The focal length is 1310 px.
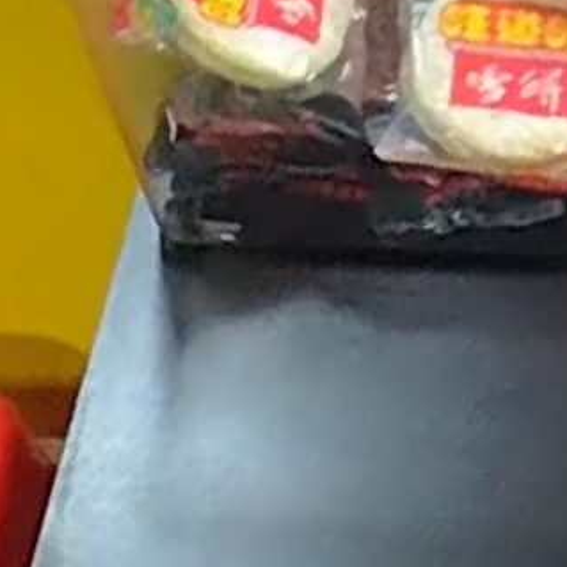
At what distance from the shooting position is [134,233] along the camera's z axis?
18.95 inches

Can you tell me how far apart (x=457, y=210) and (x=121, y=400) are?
135 millimetres

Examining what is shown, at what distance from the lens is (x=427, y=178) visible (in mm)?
460

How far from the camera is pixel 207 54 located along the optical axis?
45.2 cm

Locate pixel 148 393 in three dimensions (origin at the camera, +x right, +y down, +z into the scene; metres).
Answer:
(-0.046, 0.038, 0.446)

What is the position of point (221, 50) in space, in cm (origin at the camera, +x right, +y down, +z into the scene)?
(-2.1, -7.7, 45.1)

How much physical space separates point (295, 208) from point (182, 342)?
0.065 m

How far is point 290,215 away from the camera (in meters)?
0.484

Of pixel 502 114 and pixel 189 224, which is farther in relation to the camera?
pixel 189 224

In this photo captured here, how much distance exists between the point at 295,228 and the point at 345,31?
0.071 meters

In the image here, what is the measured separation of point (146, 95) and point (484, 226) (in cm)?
21.3

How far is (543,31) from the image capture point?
0.458 metres

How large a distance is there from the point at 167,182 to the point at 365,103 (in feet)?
0.256

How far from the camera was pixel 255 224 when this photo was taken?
1.596 ft

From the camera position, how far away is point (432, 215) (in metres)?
0.469

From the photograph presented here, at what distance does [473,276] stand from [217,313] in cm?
9.4

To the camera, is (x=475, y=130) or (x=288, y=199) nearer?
(x=475, y=130)

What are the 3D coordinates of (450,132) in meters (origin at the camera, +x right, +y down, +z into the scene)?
(0.055, -0.049, 0.438)

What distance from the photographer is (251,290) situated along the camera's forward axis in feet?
1.559

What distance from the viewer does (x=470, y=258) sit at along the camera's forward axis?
474 millimetres
